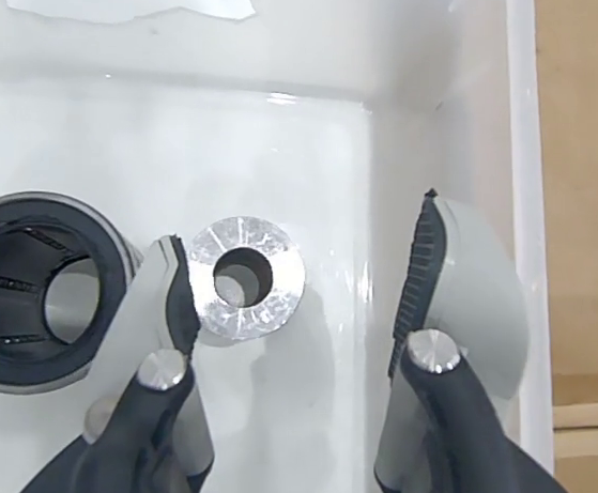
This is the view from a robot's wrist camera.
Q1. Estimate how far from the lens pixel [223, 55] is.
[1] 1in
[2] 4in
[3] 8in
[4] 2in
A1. [3] 8in

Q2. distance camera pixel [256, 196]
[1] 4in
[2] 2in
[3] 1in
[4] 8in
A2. [4] 8in

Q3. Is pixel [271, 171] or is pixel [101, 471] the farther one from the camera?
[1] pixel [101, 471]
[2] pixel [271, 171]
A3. [2] pixel [271, 171]

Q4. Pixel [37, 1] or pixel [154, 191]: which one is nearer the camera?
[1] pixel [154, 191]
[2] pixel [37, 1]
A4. [2] pixel [37, 1]

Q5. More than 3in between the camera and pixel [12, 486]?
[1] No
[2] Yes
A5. [2] Yes

